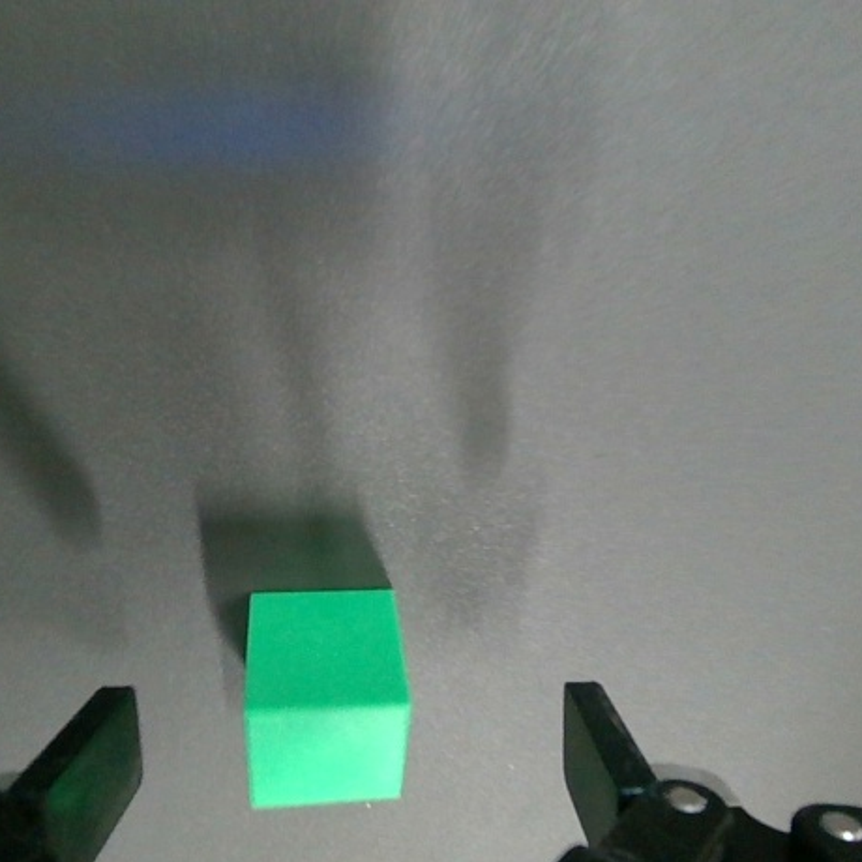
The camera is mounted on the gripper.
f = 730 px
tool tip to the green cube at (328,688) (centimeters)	2
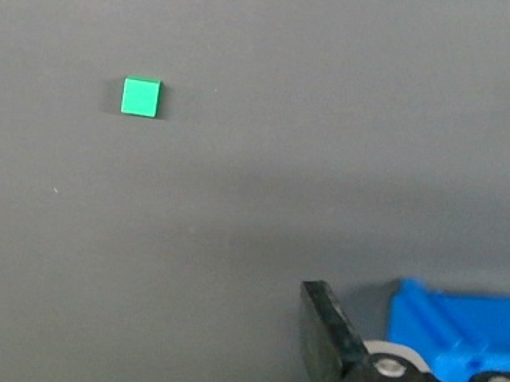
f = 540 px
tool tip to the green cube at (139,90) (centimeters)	39
